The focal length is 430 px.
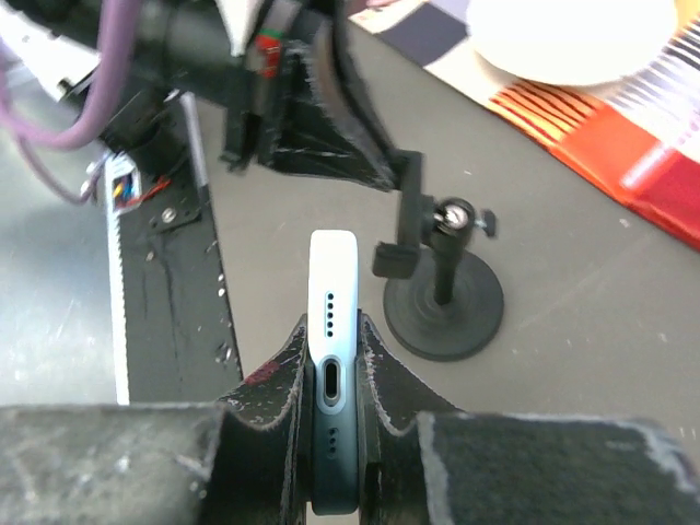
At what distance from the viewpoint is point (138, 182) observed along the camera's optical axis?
1.735 ft

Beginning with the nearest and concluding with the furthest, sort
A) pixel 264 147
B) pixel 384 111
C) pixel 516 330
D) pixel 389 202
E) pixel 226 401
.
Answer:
pixel 226 401, pixel 264 147, pixel 516 330, pixel 389 202, pixel 384 111

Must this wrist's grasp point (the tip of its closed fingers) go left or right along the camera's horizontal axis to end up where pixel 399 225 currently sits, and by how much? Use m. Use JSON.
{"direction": "right", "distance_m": 0.032}

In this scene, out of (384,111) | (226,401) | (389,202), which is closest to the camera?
(226,401)

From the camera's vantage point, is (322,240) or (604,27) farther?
(604,27)

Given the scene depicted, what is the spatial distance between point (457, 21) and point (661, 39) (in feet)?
0.748

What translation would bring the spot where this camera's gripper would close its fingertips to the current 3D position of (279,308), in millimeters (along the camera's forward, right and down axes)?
(290, -68, 24)

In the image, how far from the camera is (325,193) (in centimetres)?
48.4

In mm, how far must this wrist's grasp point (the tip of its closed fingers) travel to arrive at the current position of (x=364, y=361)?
48

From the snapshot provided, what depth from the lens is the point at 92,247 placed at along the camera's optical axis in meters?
0.503

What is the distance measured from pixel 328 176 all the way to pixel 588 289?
0.278 meters

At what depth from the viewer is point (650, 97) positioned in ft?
1.497

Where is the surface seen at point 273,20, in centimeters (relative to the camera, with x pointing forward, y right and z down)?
(17.1, -3.1, -9.9)

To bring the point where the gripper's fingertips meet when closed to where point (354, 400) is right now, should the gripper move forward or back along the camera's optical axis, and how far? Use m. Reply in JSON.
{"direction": "back", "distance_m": 0.045}

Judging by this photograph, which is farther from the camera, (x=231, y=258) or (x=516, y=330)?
(x=231, y=258)

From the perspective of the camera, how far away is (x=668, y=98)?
1.483 ft

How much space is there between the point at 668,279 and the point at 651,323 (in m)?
0.047

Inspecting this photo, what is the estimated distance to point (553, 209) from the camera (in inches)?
16.98

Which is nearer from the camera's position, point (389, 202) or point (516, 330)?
point (516, 330)

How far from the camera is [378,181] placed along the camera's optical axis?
265mm

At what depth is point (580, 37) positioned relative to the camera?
0.486 m

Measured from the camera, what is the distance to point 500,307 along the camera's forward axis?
0.394 metres

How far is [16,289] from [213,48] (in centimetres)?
46.3

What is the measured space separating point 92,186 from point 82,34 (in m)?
0.391

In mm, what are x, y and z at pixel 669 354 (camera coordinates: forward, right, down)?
(363, 274, 76)

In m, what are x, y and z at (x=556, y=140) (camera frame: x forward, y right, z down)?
(0.448, 0.217, -0.132)

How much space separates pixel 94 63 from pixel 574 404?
52.2 centimetres
